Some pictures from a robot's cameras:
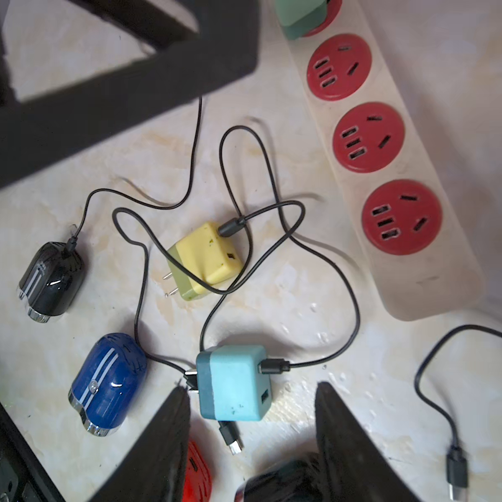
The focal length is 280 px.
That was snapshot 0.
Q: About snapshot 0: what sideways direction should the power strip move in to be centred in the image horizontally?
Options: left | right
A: left
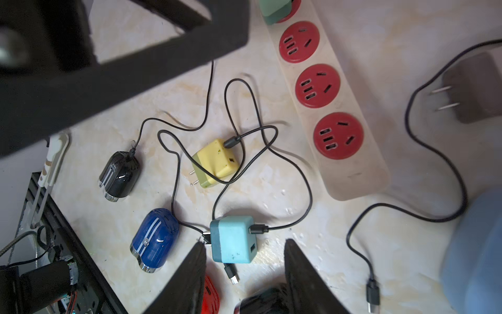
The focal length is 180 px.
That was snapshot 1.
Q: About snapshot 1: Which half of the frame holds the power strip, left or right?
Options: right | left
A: right
